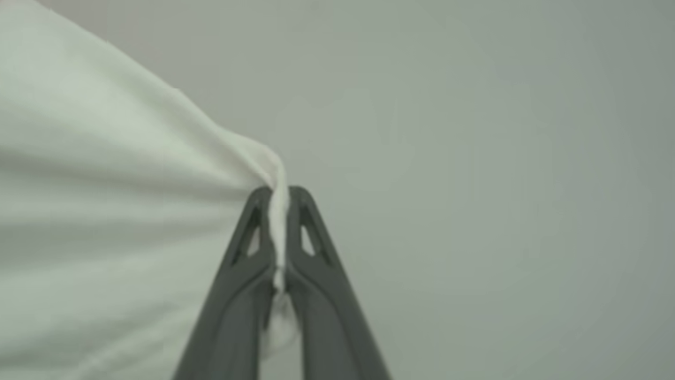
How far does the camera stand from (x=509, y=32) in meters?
0.272

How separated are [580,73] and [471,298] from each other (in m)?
0.168

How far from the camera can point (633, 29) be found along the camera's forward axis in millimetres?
286

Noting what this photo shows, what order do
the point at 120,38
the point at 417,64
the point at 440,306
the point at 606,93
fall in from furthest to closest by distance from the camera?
the point at 440,306, the point at 606,93, the point at 417,64, the point at 120,38

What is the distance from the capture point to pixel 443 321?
33.5 cm

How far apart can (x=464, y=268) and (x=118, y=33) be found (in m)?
0.275

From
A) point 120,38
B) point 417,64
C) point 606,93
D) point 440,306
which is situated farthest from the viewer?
point 440,306

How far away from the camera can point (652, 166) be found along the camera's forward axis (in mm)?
323

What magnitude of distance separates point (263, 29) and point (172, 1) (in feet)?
0.176

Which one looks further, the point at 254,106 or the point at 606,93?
the point at 606,93

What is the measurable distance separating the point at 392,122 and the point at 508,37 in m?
0.085

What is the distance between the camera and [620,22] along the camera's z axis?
0.282 metres

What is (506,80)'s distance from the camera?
0.282 meters

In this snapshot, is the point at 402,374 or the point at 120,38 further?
the point at 402,374

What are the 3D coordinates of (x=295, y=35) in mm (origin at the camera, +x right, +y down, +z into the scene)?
(-24, -90, 248)

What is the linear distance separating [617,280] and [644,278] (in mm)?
23

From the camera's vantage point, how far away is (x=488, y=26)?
26.8 cm

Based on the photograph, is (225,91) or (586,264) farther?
(586,264)

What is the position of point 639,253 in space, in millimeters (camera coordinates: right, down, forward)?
(220, 46, 346)

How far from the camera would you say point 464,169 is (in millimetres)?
297

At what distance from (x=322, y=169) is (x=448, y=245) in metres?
0.106

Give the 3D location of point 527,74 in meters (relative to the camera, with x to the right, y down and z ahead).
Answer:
(0.117, -0.072, 0.283)

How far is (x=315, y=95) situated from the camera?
0.262m
